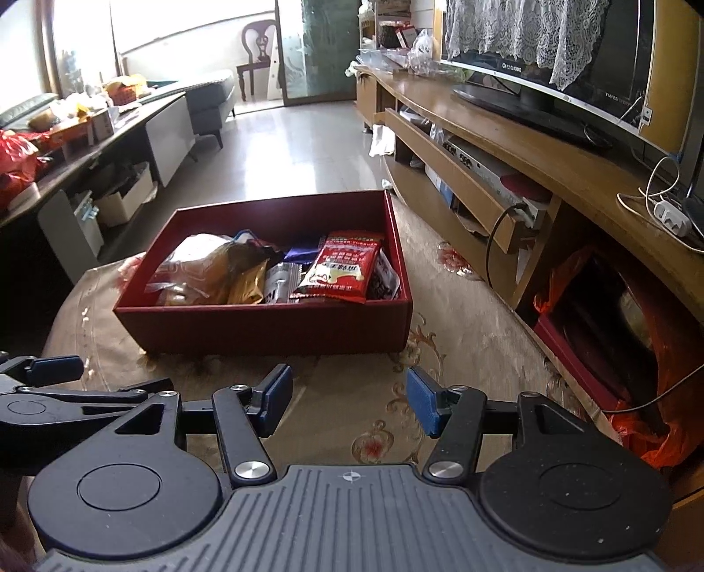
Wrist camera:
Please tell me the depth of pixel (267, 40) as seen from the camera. Roughly 8.6 ft.
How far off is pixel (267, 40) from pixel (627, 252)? Roughly 12.2 ft.
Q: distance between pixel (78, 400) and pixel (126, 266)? Roughly 1.2 ft.
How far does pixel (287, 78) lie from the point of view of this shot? Roughly 7.1 ft.
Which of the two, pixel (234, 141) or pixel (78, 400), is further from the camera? Pixel (234, 141).
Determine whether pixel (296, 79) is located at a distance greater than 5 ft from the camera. Yes.
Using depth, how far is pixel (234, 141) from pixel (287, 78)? Roughly 3.3 ft.
